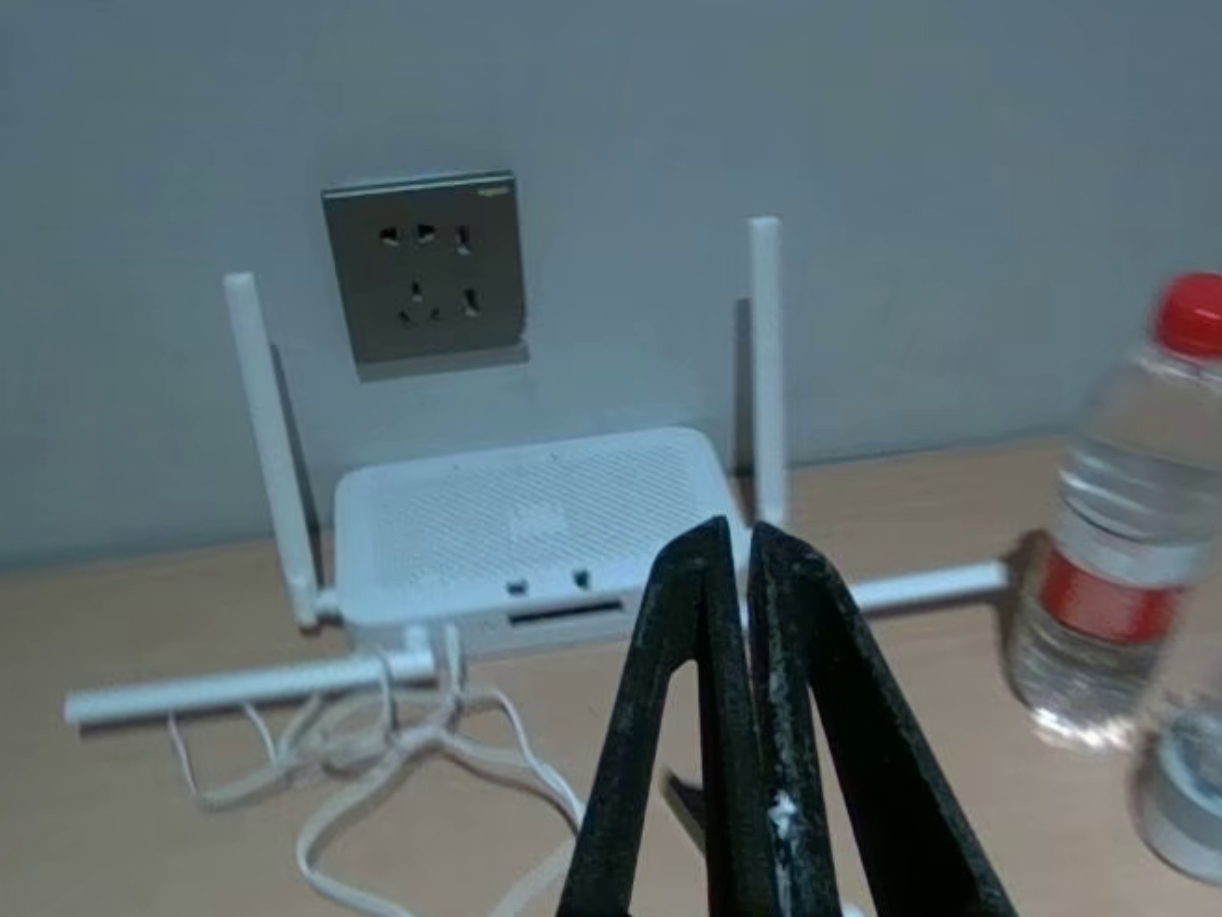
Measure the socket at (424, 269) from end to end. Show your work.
Physical span ≈ 8.8 cm
Opposite edges: (339, 277), (520, 260)
Span in the image = √((520 - 339)² + (277 - 260)²) = 182 px
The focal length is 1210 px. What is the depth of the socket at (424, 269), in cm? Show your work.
Distance from the camera = focal length × physical span / span in the image = 1210 × 8.8 / 182 = 58.5 cm
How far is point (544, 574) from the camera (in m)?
0.599
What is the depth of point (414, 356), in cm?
62.1
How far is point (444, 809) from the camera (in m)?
0.538
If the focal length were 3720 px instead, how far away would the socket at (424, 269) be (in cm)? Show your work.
Distance from the camera = focal length × physical span / span in the image = 3720 × 8.8 / 182 = 179.9 cm
